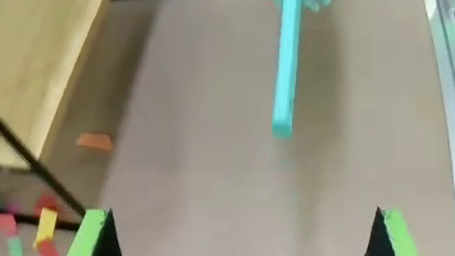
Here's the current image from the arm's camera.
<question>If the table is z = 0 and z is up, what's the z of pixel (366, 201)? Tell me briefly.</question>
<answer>Its height is 0 millimetres.</answer>
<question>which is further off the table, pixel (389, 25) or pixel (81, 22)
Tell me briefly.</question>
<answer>It's pixel (81, 22).</answer>
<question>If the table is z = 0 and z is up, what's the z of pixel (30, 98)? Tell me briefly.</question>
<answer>Its height is 161 millimetres.</answer>
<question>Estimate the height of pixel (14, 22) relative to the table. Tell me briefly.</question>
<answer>It's 161 millimetres up.</answer>
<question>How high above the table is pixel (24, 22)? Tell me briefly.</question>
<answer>Its height is 161 millimetres.</answer>
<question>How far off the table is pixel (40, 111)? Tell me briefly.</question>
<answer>It's 162 millimetres up.</answer>
